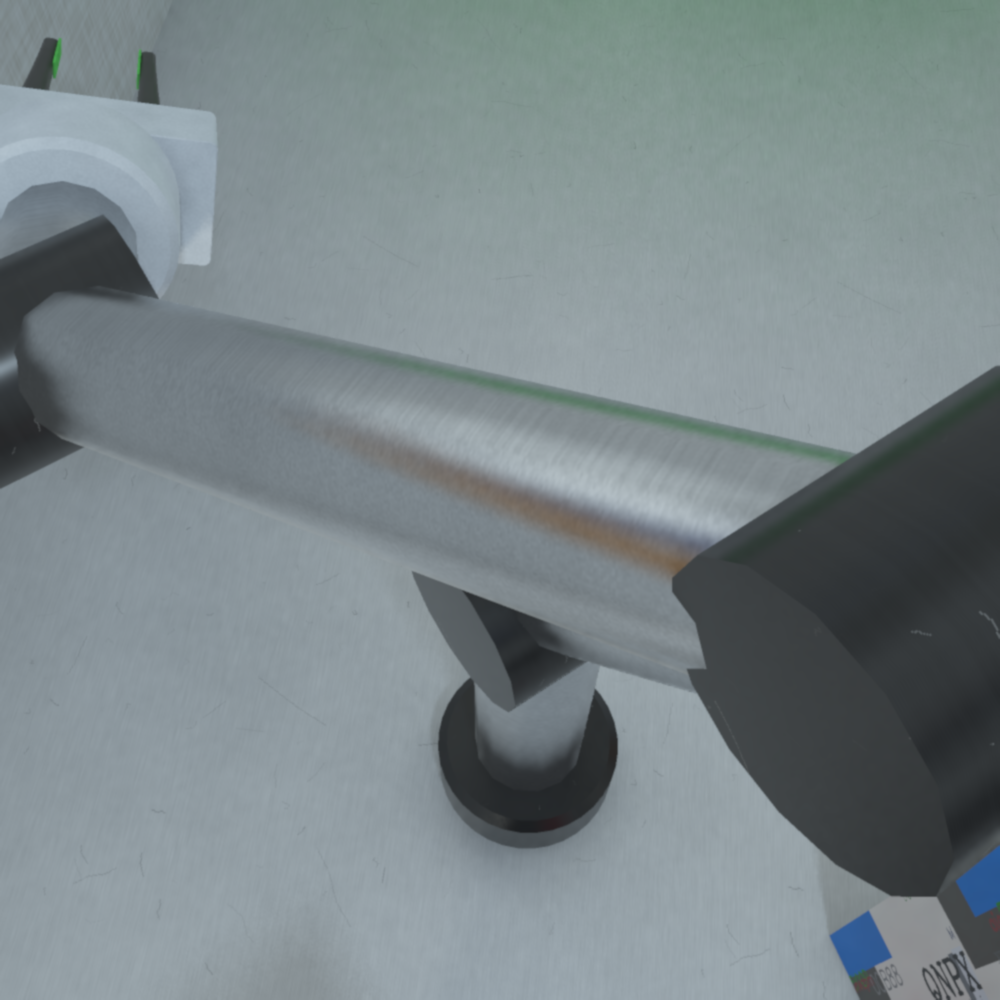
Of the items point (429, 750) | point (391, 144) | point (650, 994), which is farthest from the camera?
point (391, 144)

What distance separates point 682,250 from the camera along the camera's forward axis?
66.5cm

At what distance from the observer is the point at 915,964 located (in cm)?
39.8

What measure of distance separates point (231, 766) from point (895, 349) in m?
0.416

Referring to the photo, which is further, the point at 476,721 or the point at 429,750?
the point at 429,750

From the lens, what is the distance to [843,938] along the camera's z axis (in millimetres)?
458

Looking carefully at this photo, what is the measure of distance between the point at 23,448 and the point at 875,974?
362 millimetres

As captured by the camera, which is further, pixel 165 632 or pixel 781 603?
pixel 165 632

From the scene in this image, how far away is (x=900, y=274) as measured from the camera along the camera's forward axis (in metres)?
0.658

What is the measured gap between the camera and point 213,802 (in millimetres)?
498

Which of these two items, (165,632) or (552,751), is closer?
(552,751)

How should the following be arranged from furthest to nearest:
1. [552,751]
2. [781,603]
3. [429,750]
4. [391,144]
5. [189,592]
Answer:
[391,144]
[189,592]
[429,750]
[552,751]
[781,603]

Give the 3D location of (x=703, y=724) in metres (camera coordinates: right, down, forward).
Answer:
(0.094, 0.103, 0.519)

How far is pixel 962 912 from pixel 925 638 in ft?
0.830

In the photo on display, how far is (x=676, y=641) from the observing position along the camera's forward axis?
0.187 meters

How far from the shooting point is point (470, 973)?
1.523 feet

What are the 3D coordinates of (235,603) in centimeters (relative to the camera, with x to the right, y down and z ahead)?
(-12.8, 5.0, 54.7)

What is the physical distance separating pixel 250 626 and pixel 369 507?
1.097 ft

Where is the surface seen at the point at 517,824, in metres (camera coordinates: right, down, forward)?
(0.007, 0.133, 0.462)

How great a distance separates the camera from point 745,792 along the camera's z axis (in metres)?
0.504

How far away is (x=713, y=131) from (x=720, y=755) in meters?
0.406

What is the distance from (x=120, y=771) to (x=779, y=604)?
0.422 metres

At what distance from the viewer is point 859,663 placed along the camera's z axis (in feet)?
0.469
